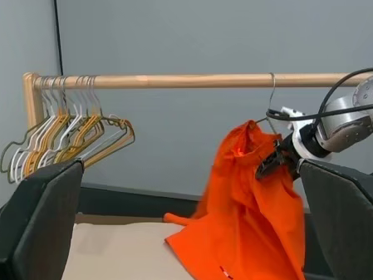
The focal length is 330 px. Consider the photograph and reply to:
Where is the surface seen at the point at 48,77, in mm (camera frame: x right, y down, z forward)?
(-276, -125, 638)

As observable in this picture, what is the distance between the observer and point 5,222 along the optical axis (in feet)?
0.209

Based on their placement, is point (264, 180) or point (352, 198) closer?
point (352, 198)

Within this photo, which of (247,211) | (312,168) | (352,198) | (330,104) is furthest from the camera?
(247,211)

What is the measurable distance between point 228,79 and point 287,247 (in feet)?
1.075

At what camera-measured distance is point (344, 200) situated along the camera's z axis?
84mm

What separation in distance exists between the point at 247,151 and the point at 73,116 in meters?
0.356

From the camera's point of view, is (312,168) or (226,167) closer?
(312,168)

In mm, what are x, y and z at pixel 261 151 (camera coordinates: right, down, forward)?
(119, 18, 539)

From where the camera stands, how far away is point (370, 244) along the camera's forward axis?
0.074 m

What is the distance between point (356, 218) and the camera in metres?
0.079

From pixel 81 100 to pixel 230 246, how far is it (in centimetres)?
40.4

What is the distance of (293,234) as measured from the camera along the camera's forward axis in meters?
0.506

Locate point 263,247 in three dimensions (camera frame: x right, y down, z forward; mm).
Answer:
(123, 174, 535)

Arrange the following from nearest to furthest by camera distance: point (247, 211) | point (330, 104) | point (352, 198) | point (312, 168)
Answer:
point (352, 198) < point (312, 168) < point (330, 104) < point (247, 211)

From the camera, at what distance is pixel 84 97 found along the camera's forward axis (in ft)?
2.131

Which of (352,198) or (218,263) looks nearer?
(352,198)

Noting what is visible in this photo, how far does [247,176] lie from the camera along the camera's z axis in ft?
1.840

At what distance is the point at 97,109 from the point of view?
0.662 m

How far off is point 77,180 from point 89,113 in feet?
1.968

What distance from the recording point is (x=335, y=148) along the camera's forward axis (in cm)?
46.8

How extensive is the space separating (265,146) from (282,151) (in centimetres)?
3.4

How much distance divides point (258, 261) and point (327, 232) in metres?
0.468
